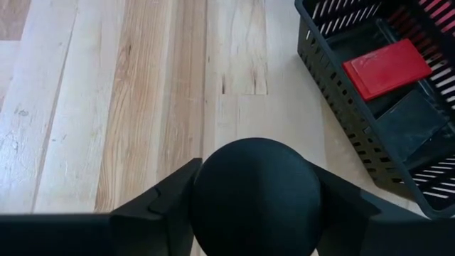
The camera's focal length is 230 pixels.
[request] How long is a straight line from the fingertips to the red block @ x=392, y=67?
[reply] 155 mm away.
